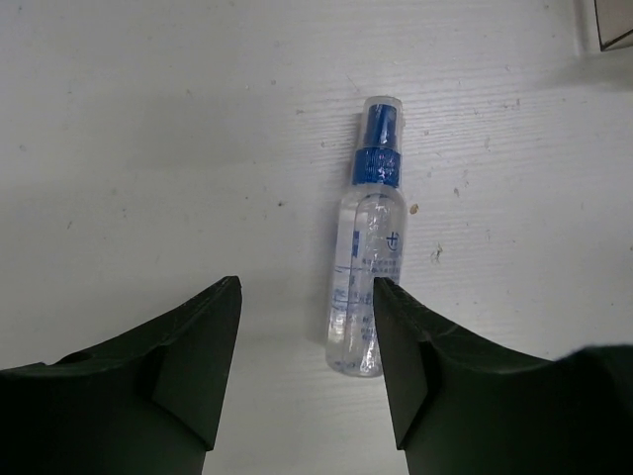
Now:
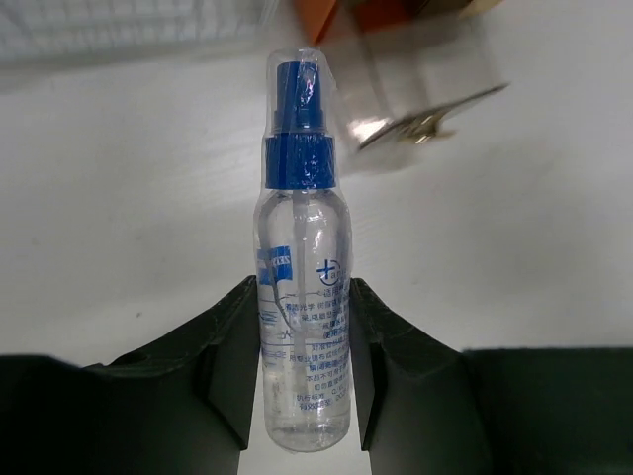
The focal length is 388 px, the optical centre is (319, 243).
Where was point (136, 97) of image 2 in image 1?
out of view
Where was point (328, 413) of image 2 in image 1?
moved
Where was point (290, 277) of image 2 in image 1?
moved
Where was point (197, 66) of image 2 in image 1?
out of view
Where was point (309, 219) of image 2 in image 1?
moved
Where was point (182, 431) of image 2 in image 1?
on the gripper
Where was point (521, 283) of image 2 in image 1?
out of view
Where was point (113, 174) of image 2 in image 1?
[285, 31]
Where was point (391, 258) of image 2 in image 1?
[605, 209]
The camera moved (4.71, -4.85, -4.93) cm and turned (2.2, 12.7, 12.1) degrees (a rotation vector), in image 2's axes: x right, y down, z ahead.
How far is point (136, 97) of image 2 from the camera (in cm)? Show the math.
Match in image 1: out of view, so can't triangulate
Estimated depth ≈ 24.6 cm
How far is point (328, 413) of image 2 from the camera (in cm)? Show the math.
Match in image 1: it moved, so can't triangulate
Estimated depth ≈ 12.9 cm
